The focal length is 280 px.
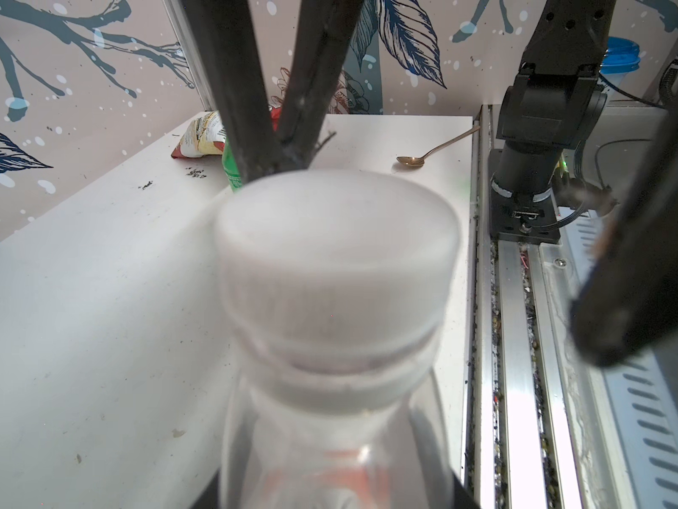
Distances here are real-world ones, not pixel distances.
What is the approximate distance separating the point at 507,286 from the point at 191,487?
1.074 ft

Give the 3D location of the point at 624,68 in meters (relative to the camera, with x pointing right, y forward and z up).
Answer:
(0.403, 0.404, 0.245)

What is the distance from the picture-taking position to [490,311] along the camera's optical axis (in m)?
0.29

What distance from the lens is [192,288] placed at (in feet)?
1.14

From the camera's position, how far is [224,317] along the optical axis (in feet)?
1.02

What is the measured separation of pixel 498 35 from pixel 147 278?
2.297 feet

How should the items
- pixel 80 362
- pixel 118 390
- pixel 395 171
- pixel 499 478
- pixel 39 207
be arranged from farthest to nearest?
pixel 39 207
pixel 395 171
pixel 80 362
pixel 118 390
pixel 499 478

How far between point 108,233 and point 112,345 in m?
0.22

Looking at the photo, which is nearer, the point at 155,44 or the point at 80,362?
the point at 80,362

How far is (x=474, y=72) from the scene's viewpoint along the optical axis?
577 mm

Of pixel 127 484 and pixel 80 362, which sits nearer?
pixel 127 484

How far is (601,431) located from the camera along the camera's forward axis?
8.35 inches

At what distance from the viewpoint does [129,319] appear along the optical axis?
1.064 feet

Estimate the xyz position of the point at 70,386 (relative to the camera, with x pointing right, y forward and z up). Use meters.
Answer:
(-0.261, 0.276, -0.120)

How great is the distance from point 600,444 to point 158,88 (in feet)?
3.14

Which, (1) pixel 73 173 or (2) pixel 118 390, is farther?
(1) pixel 73 173

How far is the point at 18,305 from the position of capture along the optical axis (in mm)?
358

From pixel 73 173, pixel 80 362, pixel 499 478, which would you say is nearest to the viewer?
pixel 499 478

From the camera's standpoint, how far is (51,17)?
0.50 meters

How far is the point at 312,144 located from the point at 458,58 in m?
0.65

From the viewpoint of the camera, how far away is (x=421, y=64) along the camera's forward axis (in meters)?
0.60

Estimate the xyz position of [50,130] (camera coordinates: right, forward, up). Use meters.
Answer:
(-0.546, 0.526, 0.219)

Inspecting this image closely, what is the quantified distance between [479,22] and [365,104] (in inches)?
10.51
